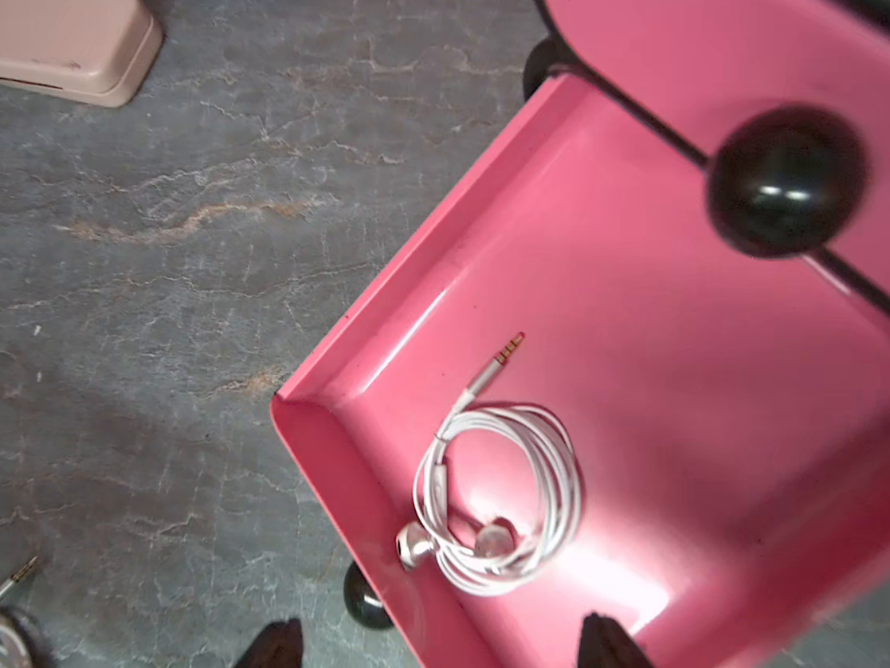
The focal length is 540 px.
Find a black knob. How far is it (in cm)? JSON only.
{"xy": [786, 180], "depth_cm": 10.7}
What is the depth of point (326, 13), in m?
0.36
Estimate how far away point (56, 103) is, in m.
0.39
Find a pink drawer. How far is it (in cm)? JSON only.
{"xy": [711, 393], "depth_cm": 19.1}
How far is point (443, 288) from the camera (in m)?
0.23
